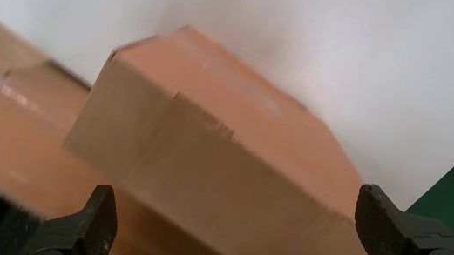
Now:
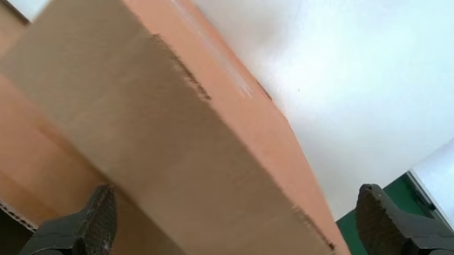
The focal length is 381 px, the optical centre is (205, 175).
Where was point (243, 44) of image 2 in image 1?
[272, 66]
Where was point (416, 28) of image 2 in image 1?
[440, 19]
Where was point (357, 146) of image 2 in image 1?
[401, 142]
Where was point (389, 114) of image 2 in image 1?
[428, 106]
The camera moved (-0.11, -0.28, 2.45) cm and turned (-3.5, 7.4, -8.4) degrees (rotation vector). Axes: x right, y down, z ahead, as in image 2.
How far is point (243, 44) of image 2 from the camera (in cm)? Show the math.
Match in image 1: (272, 66)
Lens distortion: small
Without the rotation = (272, 66) rotated by (3.5, -7.4, 8.4) degrees = (240, 50)
Parallax in y = 50 - 44 = 6 px, too small to triangulate
Estimated depth ≈ 37.3 cm
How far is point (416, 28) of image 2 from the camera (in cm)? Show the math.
Match in image 1: (440, 19)
Lens distortion: small
Without the rotation = (440, 19) rotated by (3.5, -7.4, 8.4) degrees = (402, 35)
Parallax in x = 402 - 416 = -14 px
Pixels from centre = 402 - 205 = 197 px
Depth = (focal length * move right - pixels from centre * move ahead) / parallax = (381 * (-0.11) - 197 * 2.45) / (-14) = (-41.91 - 482.65) / (-14) = -524.56 / (-14) = 37.5 cm
